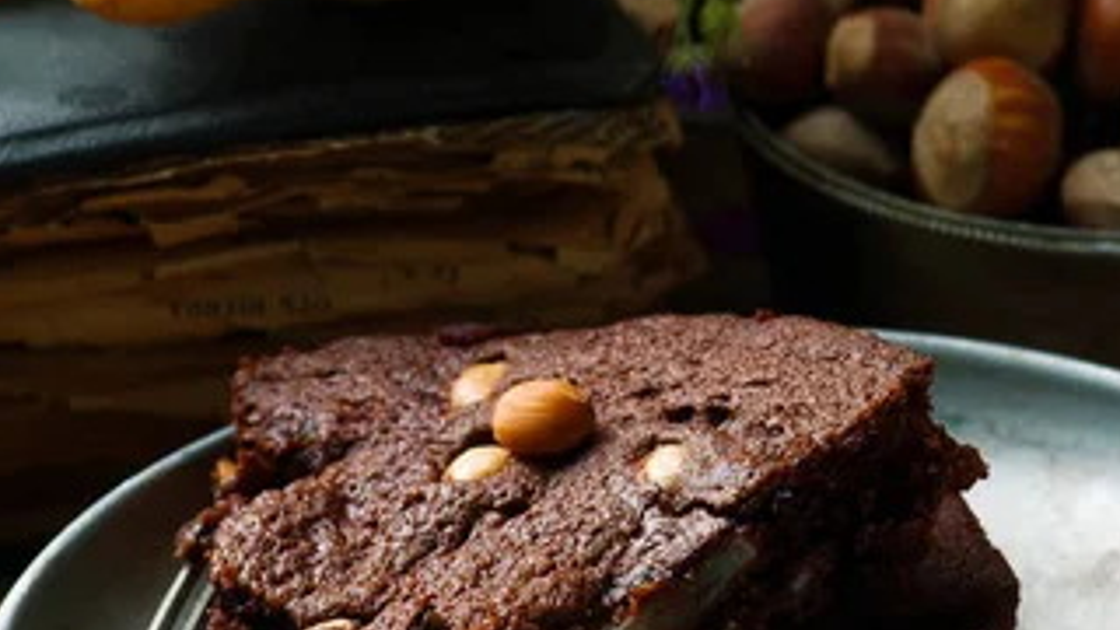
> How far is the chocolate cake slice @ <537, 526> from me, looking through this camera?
Approximately 577mm.
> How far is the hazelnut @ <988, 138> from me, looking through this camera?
Approximately 695mm.
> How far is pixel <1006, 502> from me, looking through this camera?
Approximately 650mm.
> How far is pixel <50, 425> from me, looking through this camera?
Approximately 692mm.
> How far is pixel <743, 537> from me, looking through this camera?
Approximately 568mm.
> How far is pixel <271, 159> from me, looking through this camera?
Approximately 675mm.
